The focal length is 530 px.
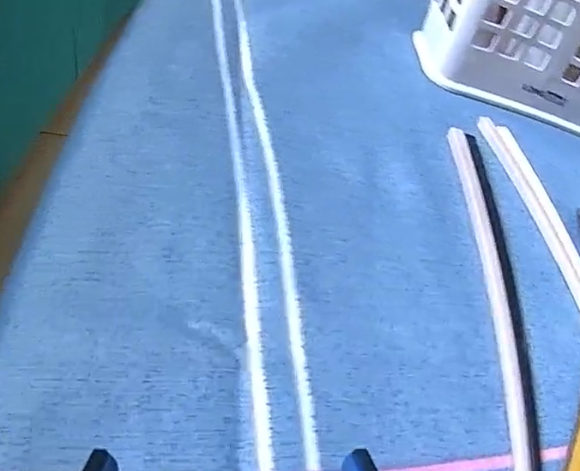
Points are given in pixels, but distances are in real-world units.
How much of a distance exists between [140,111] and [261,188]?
0.068 metres

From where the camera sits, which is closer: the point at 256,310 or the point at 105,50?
the point at 256,310

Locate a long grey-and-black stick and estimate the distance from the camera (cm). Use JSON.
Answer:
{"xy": [498, 313], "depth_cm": 19.5}

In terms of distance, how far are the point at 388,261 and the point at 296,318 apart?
0.154 feet

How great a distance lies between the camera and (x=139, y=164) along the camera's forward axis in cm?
20.4

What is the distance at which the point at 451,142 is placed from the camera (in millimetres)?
260

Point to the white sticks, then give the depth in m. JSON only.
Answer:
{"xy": [545, 226], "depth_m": 0.237}

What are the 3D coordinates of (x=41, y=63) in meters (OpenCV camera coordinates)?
(-0.389, -0.295, 0.761)

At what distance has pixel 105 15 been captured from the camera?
0.987 m

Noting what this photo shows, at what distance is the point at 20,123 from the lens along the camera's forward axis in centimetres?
74.2

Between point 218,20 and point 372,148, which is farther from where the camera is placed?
point 218,20

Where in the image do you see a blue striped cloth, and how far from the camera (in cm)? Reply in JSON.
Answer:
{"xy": [141, 261], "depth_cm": 17.5}

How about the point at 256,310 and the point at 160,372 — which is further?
the point at 256,310

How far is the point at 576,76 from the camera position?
280mm

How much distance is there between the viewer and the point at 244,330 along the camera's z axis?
6.54 inches

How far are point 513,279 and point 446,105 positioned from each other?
11.6cm

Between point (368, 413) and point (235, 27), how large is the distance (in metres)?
0.220

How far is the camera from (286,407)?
0.500 feet

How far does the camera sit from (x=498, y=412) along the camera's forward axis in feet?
0.553

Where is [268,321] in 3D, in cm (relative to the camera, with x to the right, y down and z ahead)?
(-0.7, 2.8, 17.1)
